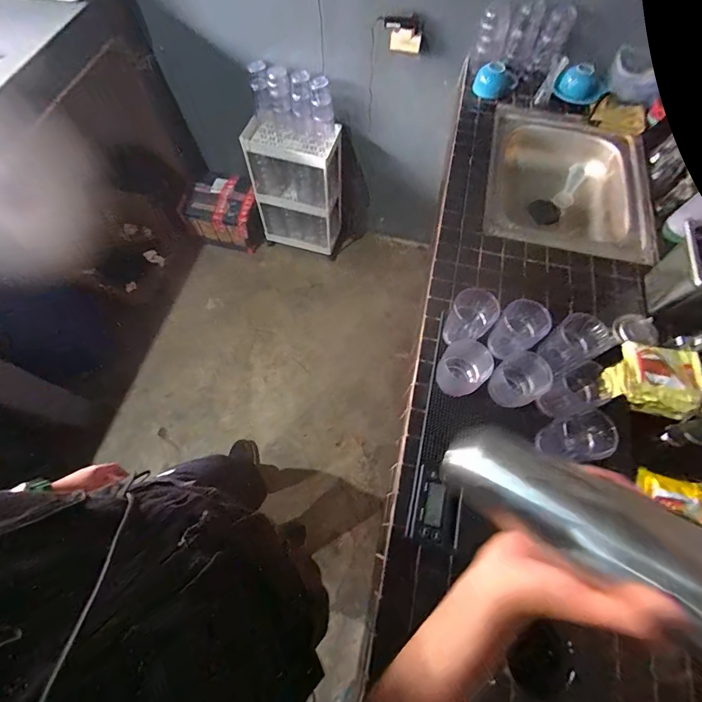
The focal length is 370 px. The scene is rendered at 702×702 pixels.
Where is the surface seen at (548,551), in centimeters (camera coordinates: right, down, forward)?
(16.4, 16.7, 30.4)

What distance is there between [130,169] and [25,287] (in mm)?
893

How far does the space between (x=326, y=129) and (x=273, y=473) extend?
138.4cm

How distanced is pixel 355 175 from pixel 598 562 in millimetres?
1770

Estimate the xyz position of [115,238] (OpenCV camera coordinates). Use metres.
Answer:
(-1.130, -0.538, 1.754)

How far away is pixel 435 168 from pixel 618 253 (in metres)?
1.052

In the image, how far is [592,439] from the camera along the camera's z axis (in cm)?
58.3

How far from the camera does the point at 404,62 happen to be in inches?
49.41

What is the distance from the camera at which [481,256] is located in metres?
0.852

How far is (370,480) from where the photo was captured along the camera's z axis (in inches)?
58.30

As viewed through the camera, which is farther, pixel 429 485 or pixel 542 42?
pixel 542 42

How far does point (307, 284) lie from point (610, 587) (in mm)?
1745

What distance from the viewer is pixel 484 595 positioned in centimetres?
31.4

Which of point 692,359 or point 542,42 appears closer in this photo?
point 692,359

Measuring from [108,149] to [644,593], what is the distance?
213.5 centimetres

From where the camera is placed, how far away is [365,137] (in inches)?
61.65

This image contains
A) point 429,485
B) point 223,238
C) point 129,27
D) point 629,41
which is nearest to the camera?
point 429,485

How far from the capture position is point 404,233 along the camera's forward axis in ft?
6.563

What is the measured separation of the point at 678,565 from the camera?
256 mm

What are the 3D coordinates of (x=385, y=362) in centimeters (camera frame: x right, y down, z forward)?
(15.2, 5.2, 161.9)

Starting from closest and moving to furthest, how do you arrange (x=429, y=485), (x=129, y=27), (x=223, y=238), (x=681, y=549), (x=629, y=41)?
(x=681, y=549)
(x=429, y=485)
(x=629, y=41)
(x=129, y=27)
(x=223, y=238)

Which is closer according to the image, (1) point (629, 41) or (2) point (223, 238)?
(1) point (629, 41)

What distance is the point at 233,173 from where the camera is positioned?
1.946m
